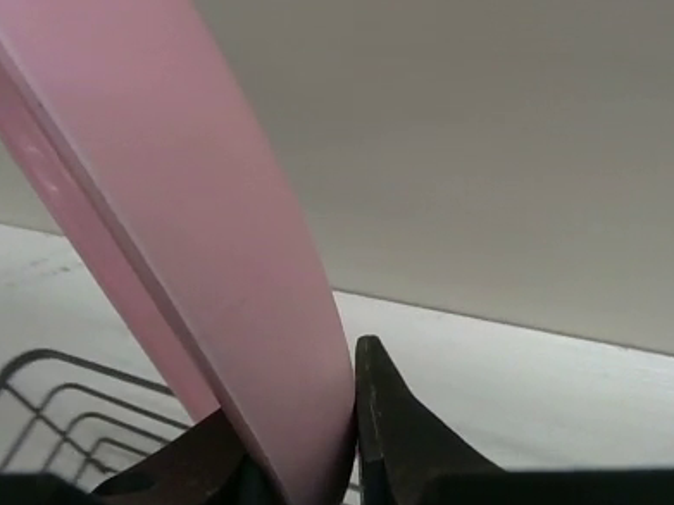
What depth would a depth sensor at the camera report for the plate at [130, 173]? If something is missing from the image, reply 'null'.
In camera coordinates, the plate at [130, 173] has a depth of 7.1 cm.
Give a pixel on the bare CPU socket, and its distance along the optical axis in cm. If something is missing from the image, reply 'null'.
null
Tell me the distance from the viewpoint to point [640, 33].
The camera's distance to point [640, 33] comes out to 28.1 cm.
